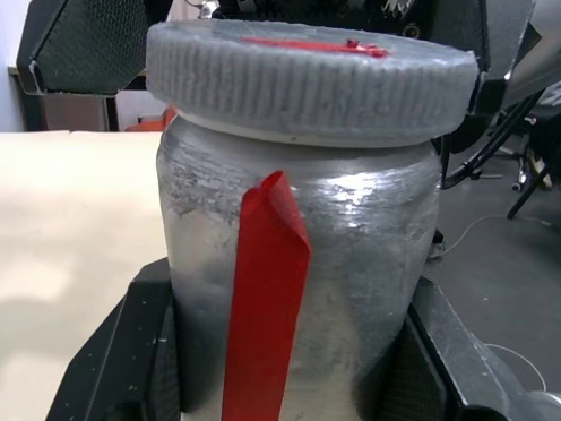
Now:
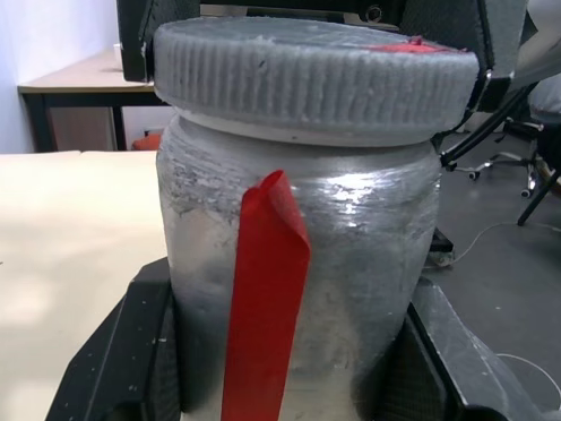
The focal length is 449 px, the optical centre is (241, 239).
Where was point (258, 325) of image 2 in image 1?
moved
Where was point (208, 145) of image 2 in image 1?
moved
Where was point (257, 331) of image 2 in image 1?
moved
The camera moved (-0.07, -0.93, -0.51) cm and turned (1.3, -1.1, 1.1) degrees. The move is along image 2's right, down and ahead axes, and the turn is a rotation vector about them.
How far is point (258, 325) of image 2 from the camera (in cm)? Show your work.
In image 1: it moved, so can't triangulate
Depth ≈ 6.2 cm
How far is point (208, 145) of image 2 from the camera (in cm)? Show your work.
In image 1: it moved, so can't triangulate
Depth ≈ 6.1 cm
